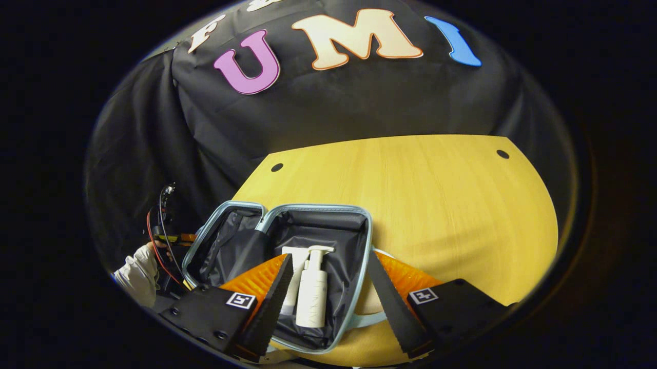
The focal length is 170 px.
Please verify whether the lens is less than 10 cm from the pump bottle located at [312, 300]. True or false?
False
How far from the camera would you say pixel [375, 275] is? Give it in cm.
Roughly 12.3 cm
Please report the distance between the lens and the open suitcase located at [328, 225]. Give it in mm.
Roughly 331 mm
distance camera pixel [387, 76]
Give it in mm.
Roughly 400 mm
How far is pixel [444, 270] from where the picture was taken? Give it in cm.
Roughly 20.6 cm
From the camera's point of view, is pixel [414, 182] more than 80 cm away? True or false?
False
